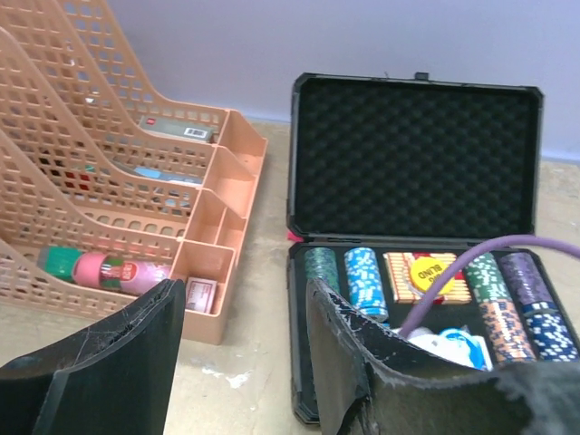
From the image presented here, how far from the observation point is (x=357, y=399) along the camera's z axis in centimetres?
7.1

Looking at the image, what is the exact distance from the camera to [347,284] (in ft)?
1.544

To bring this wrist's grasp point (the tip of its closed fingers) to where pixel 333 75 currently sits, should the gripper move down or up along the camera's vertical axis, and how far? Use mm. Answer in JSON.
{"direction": "up", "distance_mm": 206}

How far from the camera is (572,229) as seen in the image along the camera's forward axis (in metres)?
0.638

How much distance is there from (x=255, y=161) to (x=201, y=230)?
0.175 m

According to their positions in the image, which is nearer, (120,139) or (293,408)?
(293,408)

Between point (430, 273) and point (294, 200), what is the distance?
0.601ft

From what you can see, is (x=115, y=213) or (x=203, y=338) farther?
(x=115, y=213)

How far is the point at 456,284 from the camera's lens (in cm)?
47.9

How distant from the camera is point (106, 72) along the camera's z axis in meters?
0.551

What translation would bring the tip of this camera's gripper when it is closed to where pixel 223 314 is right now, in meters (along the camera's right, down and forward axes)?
(-0.056, 0.080, 0.276)

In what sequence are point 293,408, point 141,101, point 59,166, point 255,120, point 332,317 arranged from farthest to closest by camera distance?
point 255,120, point 141,101, point 59,166, point 293,408, point 332,317

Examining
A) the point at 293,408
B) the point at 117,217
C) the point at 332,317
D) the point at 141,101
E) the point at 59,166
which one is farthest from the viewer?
the point at 141,101

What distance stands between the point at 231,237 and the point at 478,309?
12.32 inches

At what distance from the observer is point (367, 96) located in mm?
516

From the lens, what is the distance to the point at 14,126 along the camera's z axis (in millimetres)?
435

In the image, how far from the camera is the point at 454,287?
0.474 metres

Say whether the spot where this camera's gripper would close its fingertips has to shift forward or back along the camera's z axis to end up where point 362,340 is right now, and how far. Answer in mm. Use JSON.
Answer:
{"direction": "back", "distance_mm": 60}

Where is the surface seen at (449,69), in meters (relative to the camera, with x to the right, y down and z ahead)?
(0.254, -0.236, 0.638)

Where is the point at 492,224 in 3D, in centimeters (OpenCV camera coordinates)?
(27.6, 0.9, 54.9)

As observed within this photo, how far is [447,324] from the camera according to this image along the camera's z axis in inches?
17.85

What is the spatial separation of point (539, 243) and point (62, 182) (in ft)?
2.139

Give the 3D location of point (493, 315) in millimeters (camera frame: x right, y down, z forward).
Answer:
(231, 112, 456)

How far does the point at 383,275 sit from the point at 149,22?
0.518m

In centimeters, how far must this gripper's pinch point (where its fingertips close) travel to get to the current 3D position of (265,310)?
35.7

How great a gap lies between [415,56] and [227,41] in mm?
297

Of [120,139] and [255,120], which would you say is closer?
[120,139]
